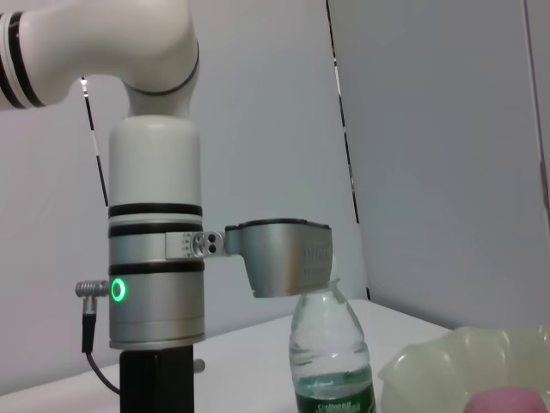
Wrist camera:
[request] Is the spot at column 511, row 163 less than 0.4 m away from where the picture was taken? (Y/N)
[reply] N
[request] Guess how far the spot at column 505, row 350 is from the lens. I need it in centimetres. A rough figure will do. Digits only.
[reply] 51
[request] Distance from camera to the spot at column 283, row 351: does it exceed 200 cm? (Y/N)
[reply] N
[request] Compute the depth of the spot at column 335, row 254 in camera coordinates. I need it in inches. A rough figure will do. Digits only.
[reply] 35
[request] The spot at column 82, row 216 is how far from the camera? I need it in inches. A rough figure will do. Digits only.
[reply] 30
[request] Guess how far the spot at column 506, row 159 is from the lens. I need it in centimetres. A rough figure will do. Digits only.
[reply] 57
